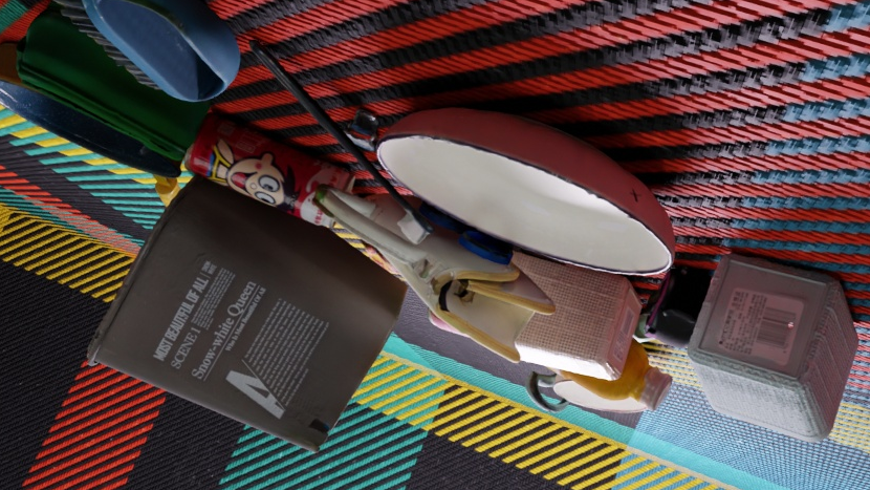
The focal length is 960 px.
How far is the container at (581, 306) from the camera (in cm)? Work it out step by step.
Edge pixels: (514, 264), (636, 293)
Actual size parallel to the image plane ≈ 10.9 cm
Size in pixels = sqrt((636 - 514)^2 + (293 - 264)^2) = 125 px
Depth = focal length * actual size / size in pixels = 960 * 10.9 / 125 = 83.7 cm
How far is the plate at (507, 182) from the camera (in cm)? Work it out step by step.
Edge pixels: (389, 127), (674, 250)
Actual size parallel to the image plane ≈ 19.0 cm
Size in pixels = sqrt((674 - 389)^2 + (250 - 127)^2) = 310 px
Depth = focal length * actual size / size in pixels = 960 * 19.0 / 310 = 58.8 cm
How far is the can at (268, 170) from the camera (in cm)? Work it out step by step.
Edge pixels: (201, 127), (350, 190)
Actual size parallel to the image plane ≈ 13.7 cm
Size in pixels = sqrt((350 - 201)^2 + (190 - 127)^2) = 162 px
Depth = focal length * actual size / size in pixels = 960 * 13.7 / 162 = 81.2 cm
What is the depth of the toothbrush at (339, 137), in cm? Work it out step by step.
Edge pixels: (249, 41), (430, 232)
Actual size parallel to the image plane ≈ 17.3 cm
Size in pixels = sqrt((430 - 249)^2 + (232 - 41)^2) = 263 px
Depth = focal length * actual size / size in pixels = 960 * 17.3 / 263 = 63.1 cm
